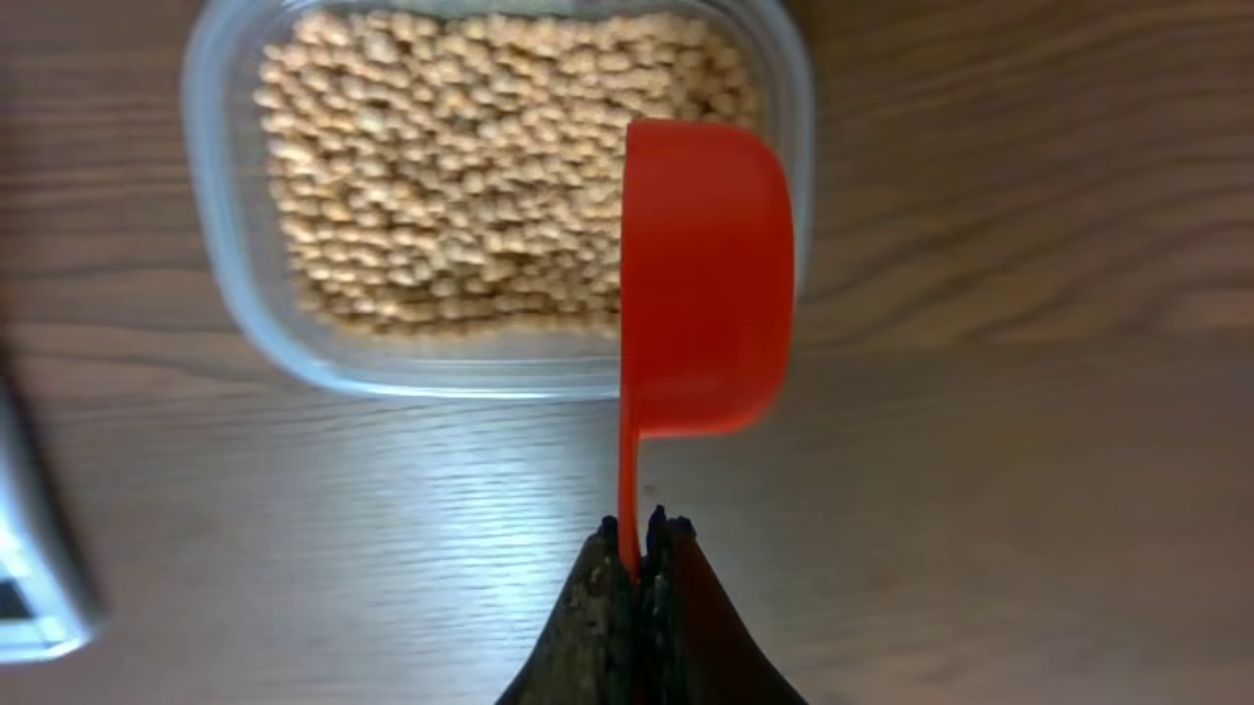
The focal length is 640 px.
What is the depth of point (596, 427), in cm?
26.6
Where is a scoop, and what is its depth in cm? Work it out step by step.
Pixel: (708, 212)
Edges: (622, 349), (787, 350)
Size in the image = √((787 − 622)² + (350 − 349)²) = 165 px
Real size ≈ 2.5 cm
Distance from the camera = focal length × real size ÷ size in the image = 640 × 2.5 ÷ 165 = 9.7 cm
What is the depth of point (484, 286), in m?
0.200
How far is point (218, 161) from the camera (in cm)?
16.1
